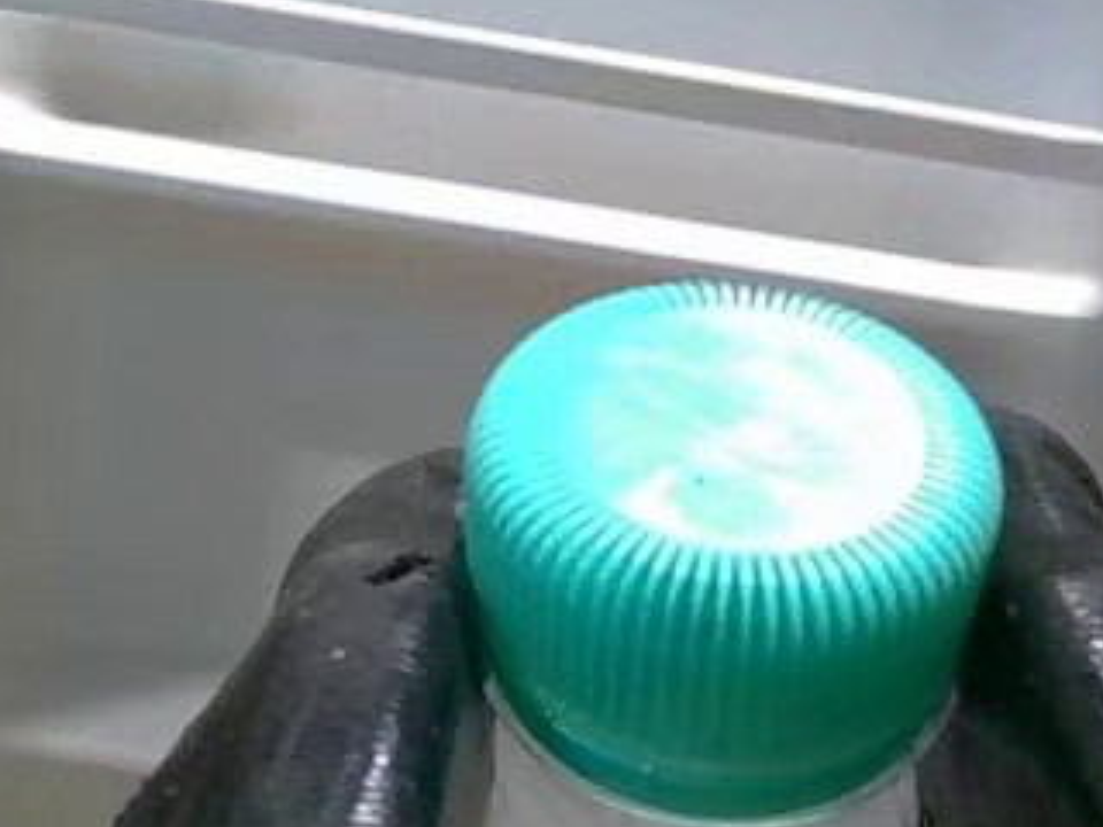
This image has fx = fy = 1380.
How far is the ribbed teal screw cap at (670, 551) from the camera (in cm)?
7.4
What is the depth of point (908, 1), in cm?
42.3
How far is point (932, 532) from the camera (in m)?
0.072
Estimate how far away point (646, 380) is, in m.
0.081
